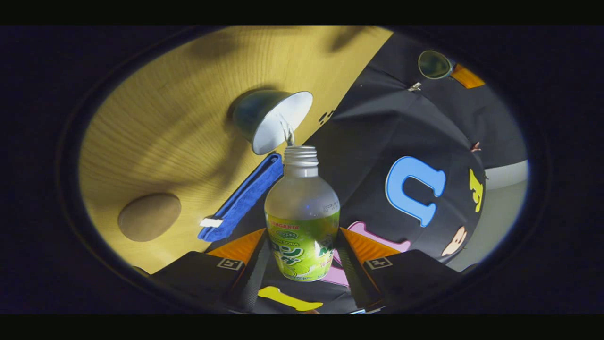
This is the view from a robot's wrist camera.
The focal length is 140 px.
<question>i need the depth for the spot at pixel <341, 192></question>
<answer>Close to 45.2 centimeters.</answer>
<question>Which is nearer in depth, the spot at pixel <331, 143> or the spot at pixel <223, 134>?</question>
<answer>That's the spot at pixel <223, 134>.</answer>
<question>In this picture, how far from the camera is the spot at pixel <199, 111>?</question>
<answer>The spot at pixel <199, 111> sits about 8.1 centimeters away.</answer>
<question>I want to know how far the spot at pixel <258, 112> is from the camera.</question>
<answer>Roughly 10.4 centimeters from the viewpoint.</answer>
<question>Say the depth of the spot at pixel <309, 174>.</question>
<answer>Estimated at 11.3 centimeters.</answer>
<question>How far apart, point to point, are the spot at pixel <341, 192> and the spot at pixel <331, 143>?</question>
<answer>Best guess: 22.0 centimeters.</answer>
